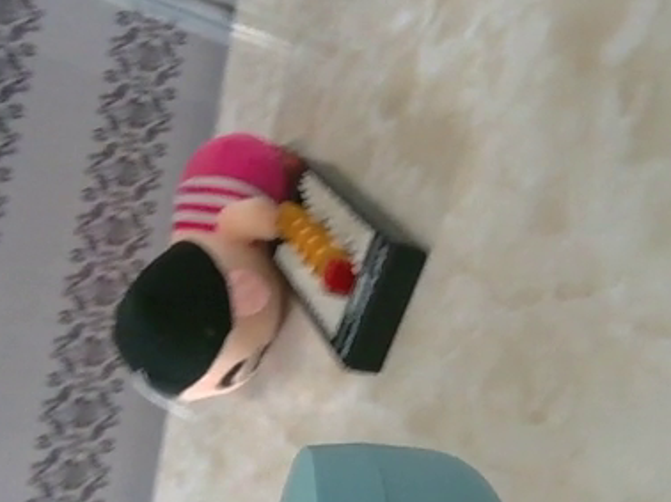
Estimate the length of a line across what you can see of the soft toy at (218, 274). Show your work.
Actual size ≈ 17.5 cm
Endpoints: (160, 395), (280, 148)
Apparent size = sqrt((280 - 160)^2 + (395 - 148)^2) = 275 px
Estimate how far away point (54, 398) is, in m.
0.66
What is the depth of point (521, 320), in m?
0.26
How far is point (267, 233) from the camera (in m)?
0.42
